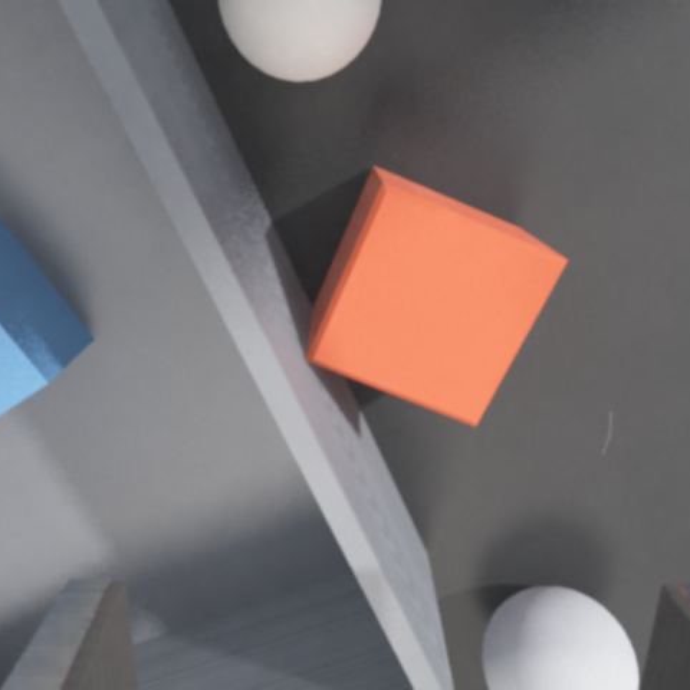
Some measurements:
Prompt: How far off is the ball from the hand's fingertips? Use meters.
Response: 0.105 metres.

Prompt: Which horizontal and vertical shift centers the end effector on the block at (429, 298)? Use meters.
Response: Right 0.012 metres, up 0.037 metres.

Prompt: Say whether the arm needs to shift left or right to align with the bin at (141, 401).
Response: Left.

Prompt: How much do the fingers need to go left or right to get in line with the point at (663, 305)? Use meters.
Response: Right 0.083 metres.

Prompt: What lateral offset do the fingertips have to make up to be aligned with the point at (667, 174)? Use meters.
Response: Right 0.078 metres.

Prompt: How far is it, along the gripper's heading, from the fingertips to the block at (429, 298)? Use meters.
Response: 0.057 metres.

